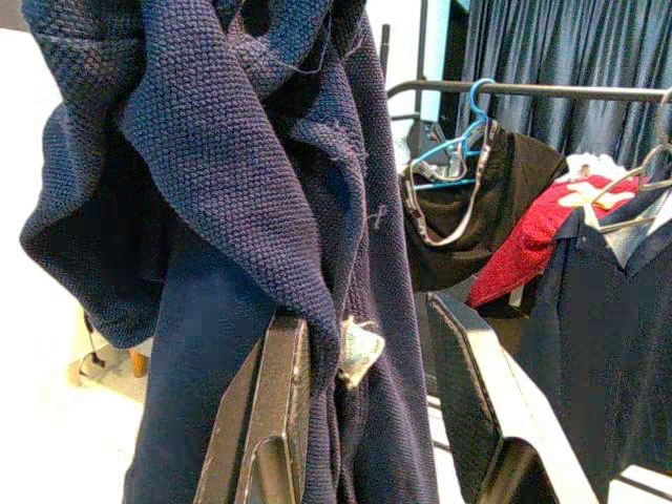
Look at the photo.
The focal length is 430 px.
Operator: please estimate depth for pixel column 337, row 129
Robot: 10.4 cm
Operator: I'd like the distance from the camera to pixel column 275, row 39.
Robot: 9.2 cm
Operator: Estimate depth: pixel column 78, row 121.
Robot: 8.3 cm
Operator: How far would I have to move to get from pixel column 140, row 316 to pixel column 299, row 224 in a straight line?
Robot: 6.7 cm
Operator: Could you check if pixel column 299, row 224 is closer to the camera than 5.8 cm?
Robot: no
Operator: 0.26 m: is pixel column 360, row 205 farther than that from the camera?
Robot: no
